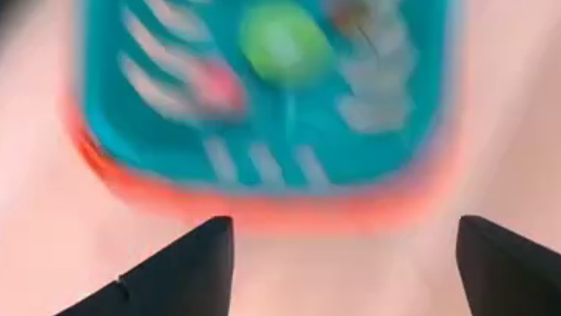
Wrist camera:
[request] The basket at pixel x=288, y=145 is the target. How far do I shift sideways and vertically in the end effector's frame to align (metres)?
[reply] 0.020 m left, then 0.040 m down.
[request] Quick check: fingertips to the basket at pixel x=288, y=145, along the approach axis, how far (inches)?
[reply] About 7.3 in.
